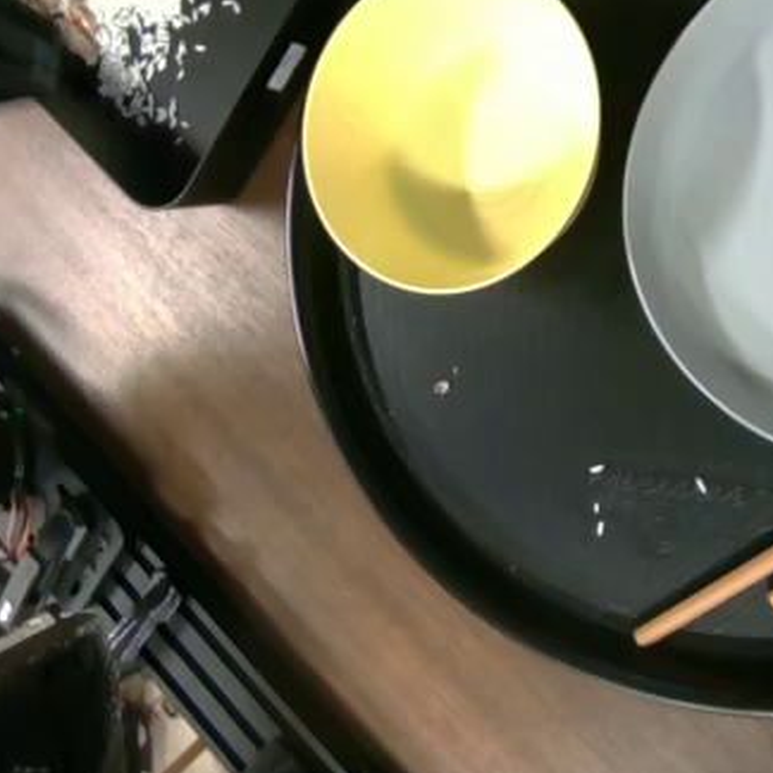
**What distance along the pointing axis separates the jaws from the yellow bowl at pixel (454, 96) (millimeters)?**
About 276 mm

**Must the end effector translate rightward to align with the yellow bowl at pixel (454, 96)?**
No

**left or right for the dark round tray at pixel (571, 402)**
Right

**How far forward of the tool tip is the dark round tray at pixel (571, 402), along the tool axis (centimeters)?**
About 21.7 cm

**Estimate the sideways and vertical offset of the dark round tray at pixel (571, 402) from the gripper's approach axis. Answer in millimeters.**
Right by 37 mm, down by 71 mm

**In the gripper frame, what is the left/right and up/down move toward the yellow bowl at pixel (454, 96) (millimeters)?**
Left by 12 mm, up by 44 mm

